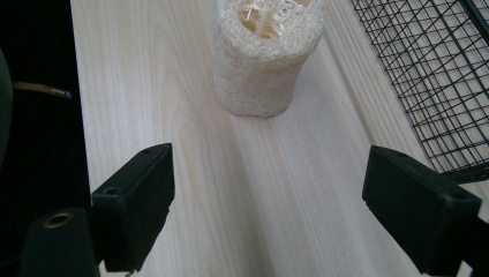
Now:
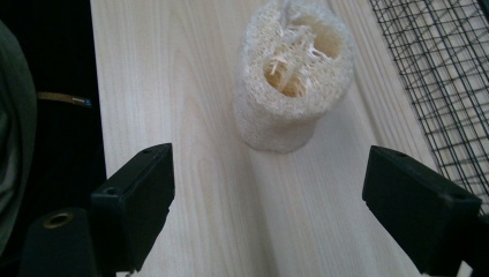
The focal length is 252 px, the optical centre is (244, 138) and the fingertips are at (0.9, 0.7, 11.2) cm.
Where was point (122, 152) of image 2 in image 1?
[104, 134]
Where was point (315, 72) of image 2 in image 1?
[288, 18]
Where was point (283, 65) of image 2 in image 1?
[257, 11]
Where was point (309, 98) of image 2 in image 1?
[283, 40]
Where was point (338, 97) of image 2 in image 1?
[311, 41]
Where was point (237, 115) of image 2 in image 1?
[217, 80]
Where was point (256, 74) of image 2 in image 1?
[231, 18]
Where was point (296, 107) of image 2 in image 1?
[271, 49]
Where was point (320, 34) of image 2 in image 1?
out of view
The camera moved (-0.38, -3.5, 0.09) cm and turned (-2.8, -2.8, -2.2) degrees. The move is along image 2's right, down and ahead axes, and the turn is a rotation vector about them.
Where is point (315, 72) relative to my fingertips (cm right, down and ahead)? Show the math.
In image 1: (288, 18)
Lens distortion: small
With the camera's turn undone = (288, 18) rotated by (2.8, 2.8, 2.2) degrees = (307, 3)
Parallax in y = 3 − 72 = -69 px
Pixels from centre = 3 − 138 = -135 px
Depth = (focal length × move down − pixels from centre × move ahead) / parallax = (252 × (-3.5) − (-135) × 0.09) / (-69) = (-882 − (-12.15)) / (-69) = -869.85 / (-69) = 12.6 cm
Right of the camera = (x − centre x) × depth / focal length = (315 − 244) × 12.6 / 252 = 3.6 cm
Down from the camera = (y − centre y) × depth / focal length = (72 − 138) × 12.6 / 252 = -3.3 cm
From the fingertips = (right, down, depth) − fingertips = (3.6, -3.3, 12.6) − (0.9, 0.7, 11.2) = (2.7, -4.0, 1.4) cm
Between the fingers? no
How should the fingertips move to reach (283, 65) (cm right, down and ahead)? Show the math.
In image 1: (257, 11)
Lens distortion: small
With the camera's turn undone = (257, 11) rotated by (2.8, 2.8, 2.2) degrees = (275, -5)
Parallax in y = -5 − 65 = -70 px
Pixels from centre = -5 − 138 = -143 px
Depth = (focal length × move down − pixels from centre × move ahead) / parallax = (252 × (-3.5) − (-143) × 0.09) / (-70) = (-882 − (-12.87)) / (-70) = -869.13 / (-70) = 12.4 cm
Right of the camera = (x − centre x) × depth / focal length = (283 − 244) × 12.4 / 252 = 1.9 cm
Down from the camera = (y − centre y) × depth / focal length = (65 − 138) × 12.4 / 252 = -3.6 cm
From the fingertips = (right, down, depth) − fingertips = (1.9, -3.6, 12.4) − (0.9, 0.7, 11.2) = (1.0, -4.3, 1.2) cm
Between the fingers? no
